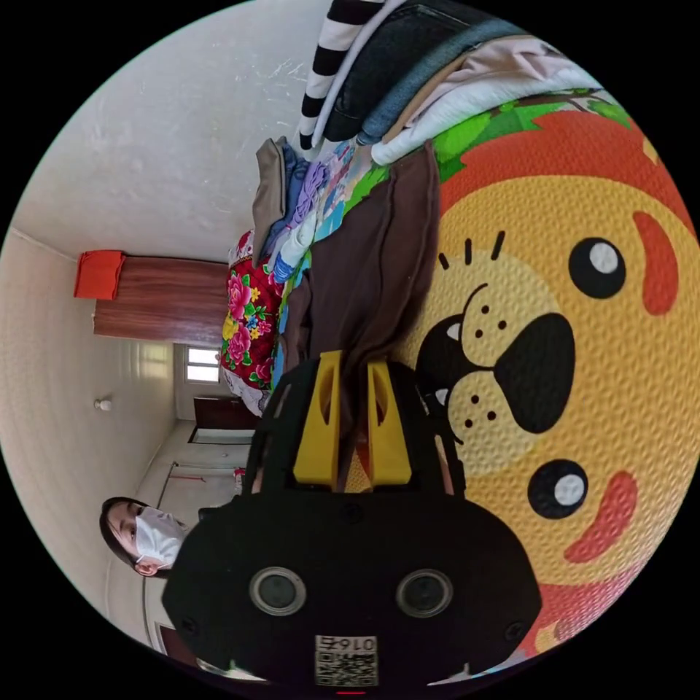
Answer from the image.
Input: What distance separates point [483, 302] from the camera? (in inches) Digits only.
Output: 4.5
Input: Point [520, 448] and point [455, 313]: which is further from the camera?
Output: point [455, 313]
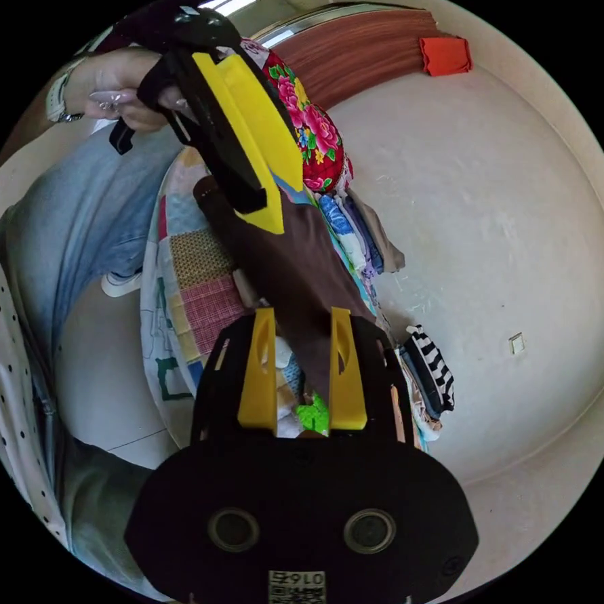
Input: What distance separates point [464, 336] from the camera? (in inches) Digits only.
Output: 37.9
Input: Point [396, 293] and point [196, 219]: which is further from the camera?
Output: point [396, 293]
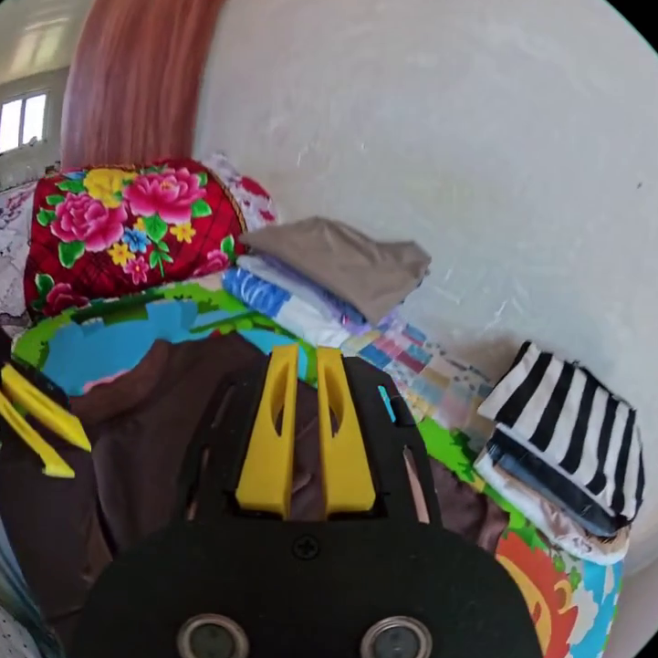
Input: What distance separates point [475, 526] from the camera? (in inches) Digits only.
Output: 12.9
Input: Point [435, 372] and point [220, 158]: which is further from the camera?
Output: point [220, 158]
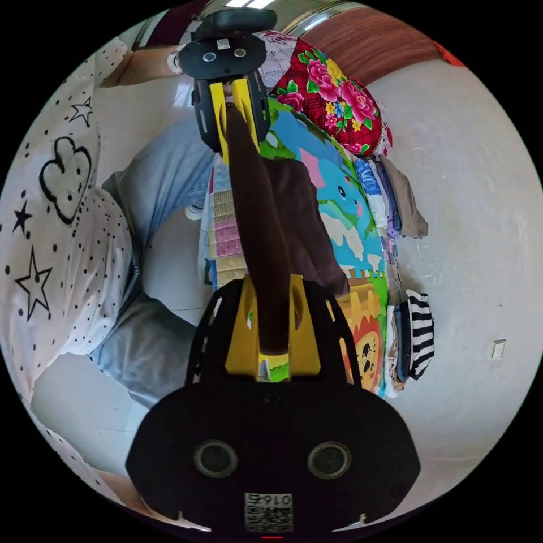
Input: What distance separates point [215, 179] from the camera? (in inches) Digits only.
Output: 14.6
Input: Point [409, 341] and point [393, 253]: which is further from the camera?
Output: point [393, 253]
